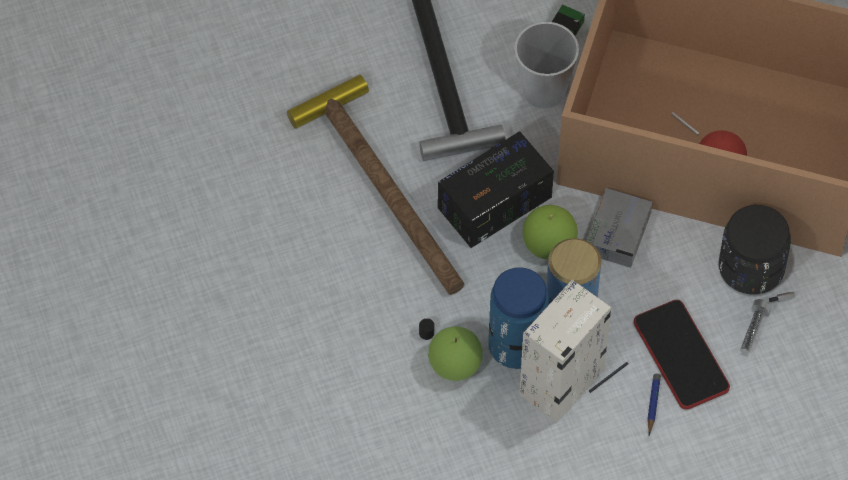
Operator: Tell me the distance from the viewpoint to the cup at <545, 62>. I need it in cm. Format: JSON
Robot: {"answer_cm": 418}
Operator: How far away does the bolt at <758, 314> sit from the point where this was shot, in cm? Format: JSON
Robot: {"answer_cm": 401}
Operator: Estimate the distance from the camera to the spot at pixel <755, 106>. I need it in cm. Format: JSON
Robot: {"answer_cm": 417}
Operator: depth from camera for the spot at pixel <669, 382>
I need it in cm. Format: JSON
Robot: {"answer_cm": 397}
Operator: Estimate the distance from the camera to the jar at <754, 249>. I need it in cm. Format: JSON
Robot: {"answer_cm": 396}
Operator: Depth estimate for the spot at pixel <39, 346>, please. I need it in cm. Format: JSON
Robot: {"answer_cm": 400}
Operator: Give the depth of the spot at pixel <210, 405> relative to the camera. I need it in cm. Format: JSON
Robot: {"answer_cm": 396}
Operator: In this picture, how far from the camera is the spot at pixel <591, 241>, in cm? Format: JSON
Robot: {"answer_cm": 404}
